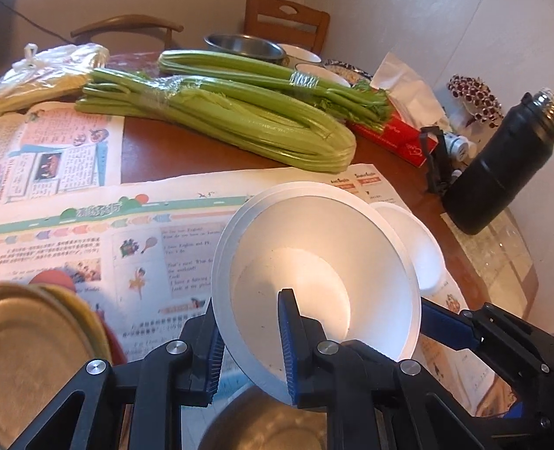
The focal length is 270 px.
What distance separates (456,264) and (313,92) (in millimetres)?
329

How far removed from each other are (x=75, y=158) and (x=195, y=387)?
0.987 feet

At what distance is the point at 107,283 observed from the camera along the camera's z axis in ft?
0.593

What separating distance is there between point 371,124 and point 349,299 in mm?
289

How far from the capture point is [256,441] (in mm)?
145

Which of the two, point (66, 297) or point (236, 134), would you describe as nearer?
point (66, 297)

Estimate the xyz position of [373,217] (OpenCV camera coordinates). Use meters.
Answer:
(0.054, -0.004, 0.143)

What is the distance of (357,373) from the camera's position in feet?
0.221

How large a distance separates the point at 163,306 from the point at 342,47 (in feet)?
4.064

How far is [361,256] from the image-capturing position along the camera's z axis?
152 millimetres

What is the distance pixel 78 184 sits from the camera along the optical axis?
225mm

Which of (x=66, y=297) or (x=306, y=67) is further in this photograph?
(x=306, y=67)

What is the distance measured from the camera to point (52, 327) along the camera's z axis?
121 mm

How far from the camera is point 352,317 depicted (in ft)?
0.506

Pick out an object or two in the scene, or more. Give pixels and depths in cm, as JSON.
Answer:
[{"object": "newspaper", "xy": [57, 242], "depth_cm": 18.1}, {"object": "larger white foam bowl", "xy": [319, 273], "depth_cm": 15.9}]

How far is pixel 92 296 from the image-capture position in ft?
0.557

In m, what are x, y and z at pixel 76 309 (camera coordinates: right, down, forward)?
(-0.124, 0.053, 0.128)

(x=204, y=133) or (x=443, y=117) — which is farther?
(x=443, y=117)
